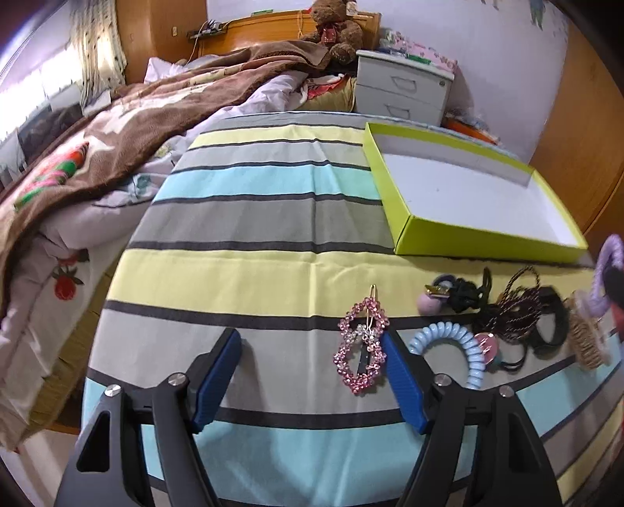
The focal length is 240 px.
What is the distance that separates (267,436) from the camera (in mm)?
93

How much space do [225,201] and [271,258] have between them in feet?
0.240

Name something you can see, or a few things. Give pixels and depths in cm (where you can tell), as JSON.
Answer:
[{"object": "blue spiral hair tie", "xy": [452, 343]}, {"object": "pink rhinestone hair clip", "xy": [361, 347], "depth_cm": 11.9}, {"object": "green box", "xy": [484, 238], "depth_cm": 13.1}, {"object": "brown blanket", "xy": [117, 129]}]

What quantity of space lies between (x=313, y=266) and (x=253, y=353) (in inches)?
2.49

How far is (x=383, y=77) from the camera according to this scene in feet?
2.311

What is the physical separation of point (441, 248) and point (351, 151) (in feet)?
0.483

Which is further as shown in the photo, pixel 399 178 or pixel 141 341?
pixel 399 178

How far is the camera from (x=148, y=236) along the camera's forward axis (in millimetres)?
160

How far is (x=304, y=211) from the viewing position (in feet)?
0.572

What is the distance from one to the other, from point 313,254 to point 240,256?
48mm

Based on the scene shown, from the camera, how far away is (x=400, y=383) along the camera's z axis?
0.084 metres

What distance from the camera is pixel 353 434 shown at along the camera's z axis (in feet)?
0.307

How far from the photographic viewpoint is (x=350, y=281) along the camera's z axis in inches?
5.56

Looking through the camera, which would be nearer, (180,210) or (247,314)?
(247,314)

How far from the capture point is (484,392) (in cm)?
6.3

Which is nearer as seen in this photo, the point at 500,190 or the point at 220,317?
the point at 220,317

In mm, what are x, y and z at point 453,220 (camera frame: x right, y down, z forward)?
(122, -40, 174)

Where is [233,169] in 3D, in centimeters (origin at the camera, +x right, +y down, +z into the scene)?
(-7.3, -9.5, 20.9)
